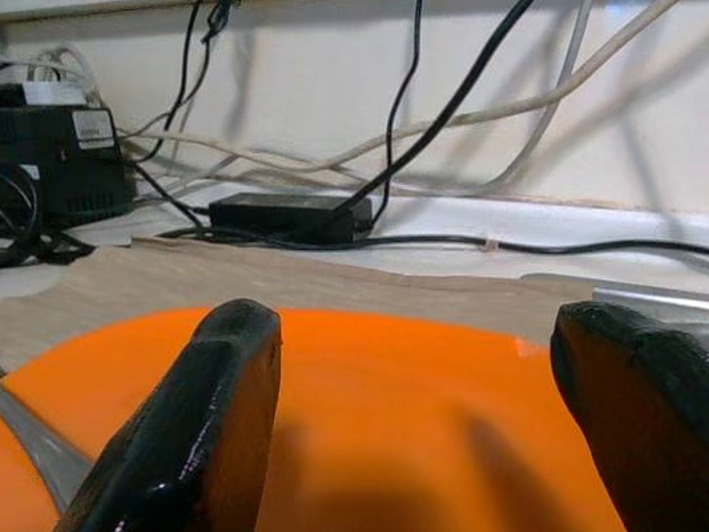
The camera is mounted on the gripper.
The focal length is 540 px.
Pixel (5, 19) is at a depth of 63.0 cm.
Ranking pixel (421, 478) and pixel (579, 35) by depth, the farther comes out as pixel (579, 35).
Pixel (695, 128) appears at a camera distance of 35.6 cm.
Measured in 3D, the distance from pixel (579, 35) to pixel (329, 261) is 22.6 cm.
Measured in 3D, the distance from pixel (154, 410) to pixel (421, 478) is 9.7 cm.
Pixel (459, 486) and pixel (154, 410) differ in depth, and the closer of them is pixel (154, 410).
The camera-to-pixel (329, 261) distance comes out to 40.3 cm.
